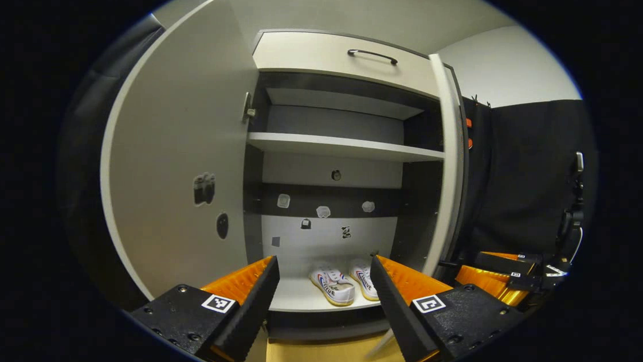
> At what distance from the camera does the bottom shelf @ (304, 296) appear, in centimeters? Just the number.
40.1
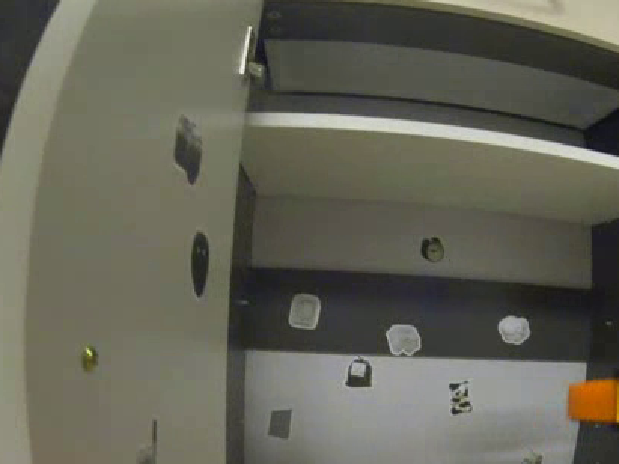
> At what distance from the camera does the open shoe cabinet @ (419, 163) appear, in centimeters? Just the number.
46.7
